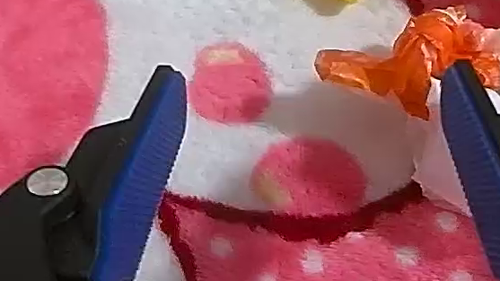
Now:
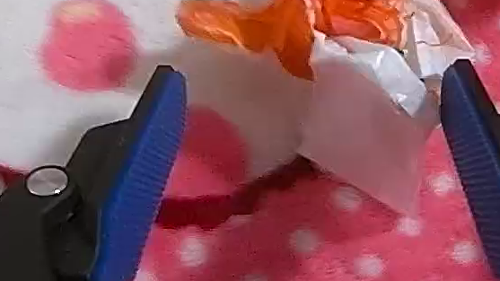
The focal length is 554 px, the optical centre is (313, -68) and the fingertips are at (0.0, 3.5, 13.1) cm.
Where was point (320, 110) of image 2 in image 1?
[431, 145]
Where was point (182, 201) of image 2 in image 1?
[306, 218]
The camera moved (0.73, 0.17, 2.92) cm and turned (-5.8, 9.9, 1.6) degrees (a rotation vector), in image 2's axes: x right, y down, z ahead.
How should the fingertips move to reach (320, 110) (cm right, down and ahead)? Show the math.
In image 1: (431, 145)
Lens distortion: too large to triangulate
Depth ≈ 12.1 cm
Right of the camera ≈ 0.2 cm
Down from the camera ≈ 4.1 cm
Offset = (right, down, depth) − fingertips = (0.2, 4.1, 12.1) − (0.0, 3.5, 13.1) = (0.2, 0.6, -1.0) cm
Would the fingertips close on that exact spot? yes
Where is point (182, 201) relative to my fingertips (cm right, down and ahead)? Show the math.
In image 1: (306, 218)
Lens distortion: noticeable, but triangulation still works here
With the camera's turn undone = (306, 218) rotated by (5.8, -9.9, -1.6) degrees = (219, 155)
Disparity in y = 155 − 201 = -46 px
Pixels from centre = 155 − (-68) = 223 px
Depth = (focal length × move down − pixels from centre × move ahead) / disparity = (554 × 0.17 − 223 × 2.92) / (-46) = (94.18 − 651.16) / (-46) = -556.98 / (-46) = 12.1 cm
Right of the camera ≈ -3.2 cm
Down from the camera ≈ 6.6 cm
Offset = (right, down, depth) − fingertips = (-3.2, 6.6, 12.1) − (0.0, 3.5, 13.1) = (-3.2, 3.1, -1.0) cm
Would the fingertips close on that exact spot? no
